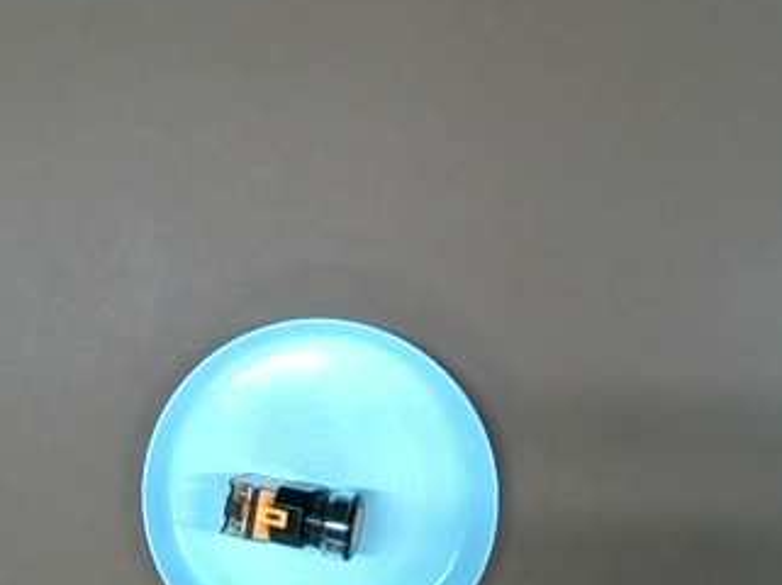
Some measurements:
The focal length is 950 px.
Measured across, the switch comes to 30 mm.
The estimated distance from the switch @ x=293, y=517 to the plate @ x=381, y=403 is 77 mm.
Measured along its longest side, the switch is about 69 mm.
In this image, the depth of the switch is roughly 472 mm.
